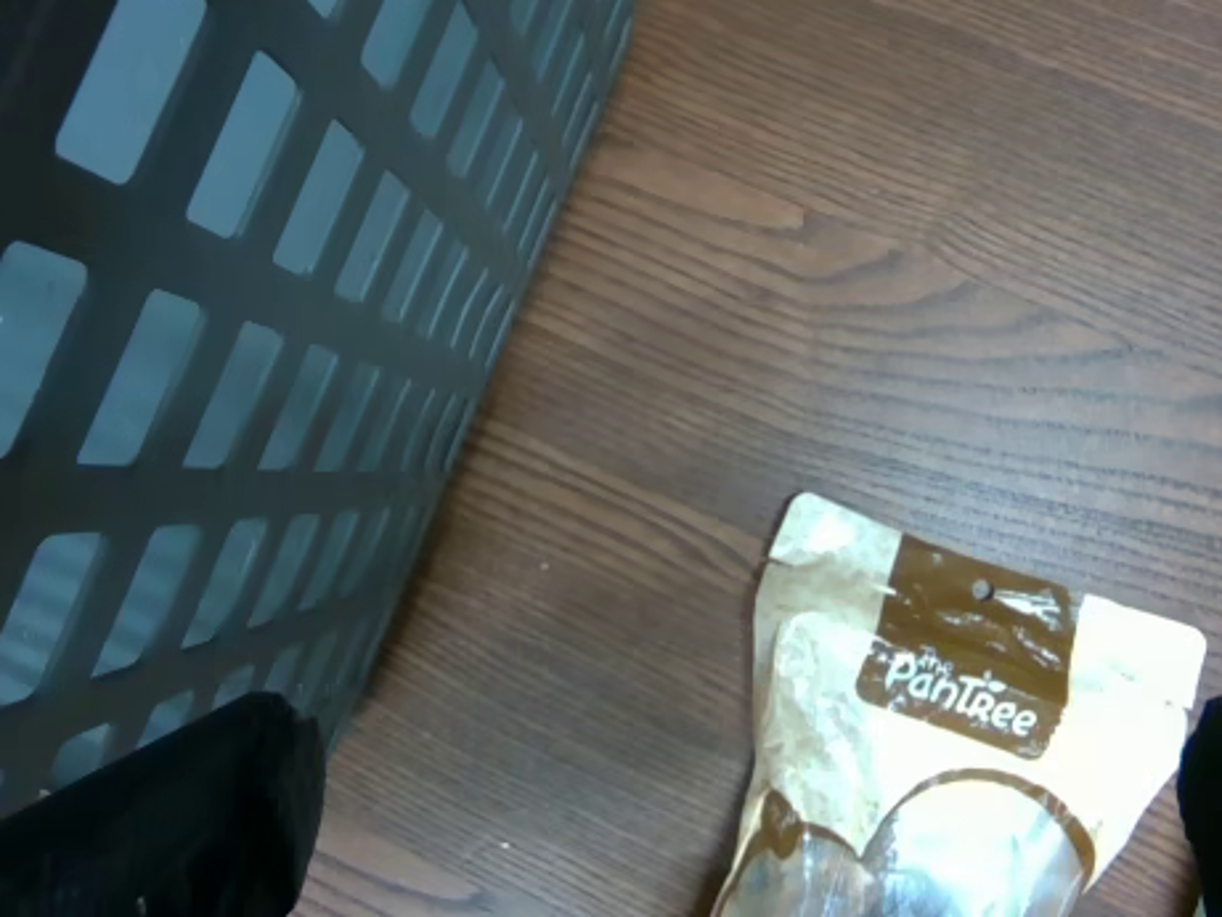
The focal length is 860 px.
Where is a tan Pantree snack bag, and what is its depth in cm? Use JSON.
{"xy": [974, 701], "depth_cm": 29.9}
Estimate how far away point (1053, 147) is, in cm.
33.0
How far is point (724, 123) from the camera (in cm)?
33.7
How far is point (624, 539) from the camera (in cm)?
32.7
